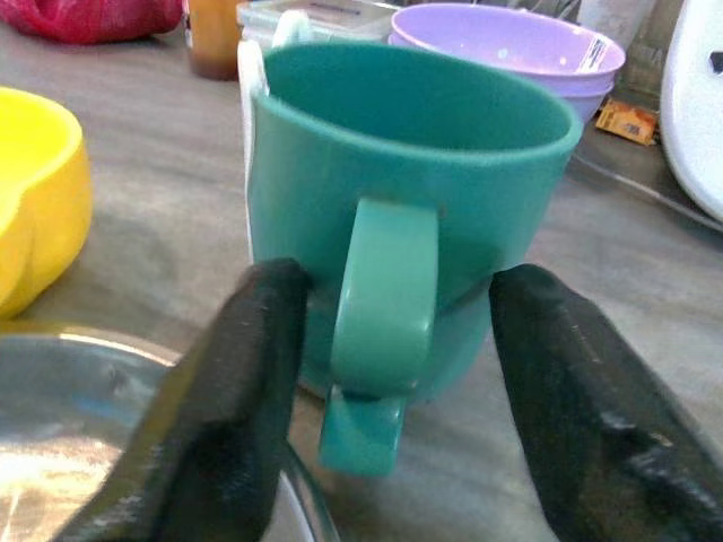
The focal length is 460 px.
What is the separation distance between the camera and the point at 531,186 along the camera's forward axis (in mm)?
91

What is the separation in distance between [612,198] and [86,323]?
290 millimetres

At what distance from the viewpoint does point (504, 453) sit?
13.2 cm

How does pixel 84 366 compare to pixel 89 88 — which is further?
pixel 89 88

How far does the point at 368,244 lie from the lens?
7.7 cm

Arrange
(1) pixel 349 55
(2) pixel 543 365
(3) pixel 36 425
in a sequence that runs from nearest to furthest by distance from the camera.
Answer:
(2) pixel 543 365 → (3) pixel 36 425 → (1) pixel 349 55

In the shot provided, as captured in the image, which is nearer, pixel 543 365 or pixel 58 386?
pixel 543 365

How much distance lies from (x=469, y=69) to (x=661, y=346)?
133 millimetres

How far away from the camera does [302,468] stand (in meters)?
0.103

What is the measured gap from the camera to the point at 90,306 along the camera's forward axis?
0.534 ft

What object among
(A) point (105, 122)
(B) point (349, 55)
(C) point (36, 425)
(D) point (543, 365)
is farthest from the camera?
(A) point (105, 122)

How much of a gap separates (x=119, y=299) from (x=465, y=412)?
5.02 inches

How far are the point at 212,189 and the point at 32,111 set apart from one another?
0.086 metres

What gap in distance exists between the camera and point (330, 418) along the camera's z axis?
3.46 inches

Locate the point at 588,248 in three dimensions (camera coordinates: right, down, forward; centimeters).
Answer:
(11.6, -0.8, 23.5)

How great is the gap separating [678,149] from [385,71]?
0.636 ft

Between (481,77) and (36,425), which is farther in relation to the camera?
(481,77)

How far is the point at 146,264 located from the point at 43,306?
0.122 feet

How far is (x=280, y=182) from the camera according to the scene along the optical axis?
97 millimetres

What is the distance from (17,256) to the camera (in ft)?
0.383

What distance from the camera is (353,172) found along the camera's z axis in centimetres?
8.4

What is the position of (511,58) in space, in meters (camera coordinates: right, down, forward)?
(0.101, -0.140, 0.310)

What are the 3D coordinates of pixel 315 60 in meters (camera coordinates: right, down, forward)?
(-0.014, -0.060, 0.135)
